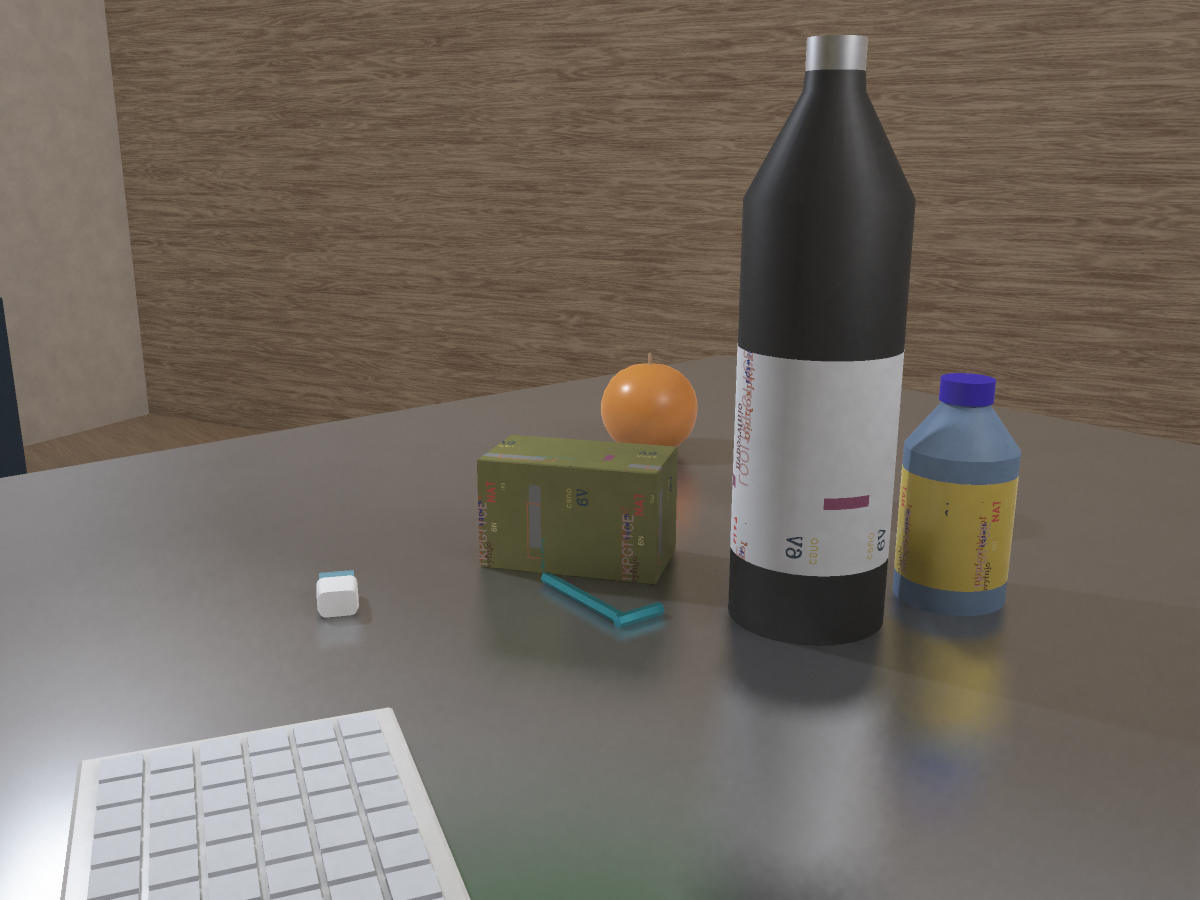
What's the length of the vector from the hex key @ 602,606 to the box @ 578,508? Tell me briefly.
roughly 7.2 cm
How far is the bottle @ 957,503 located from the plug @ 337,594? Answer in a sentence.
That's roughly 35.1 cm.
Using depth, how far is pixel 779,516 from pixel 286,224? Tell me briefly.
Roughly 367.5 cm in a straight line.
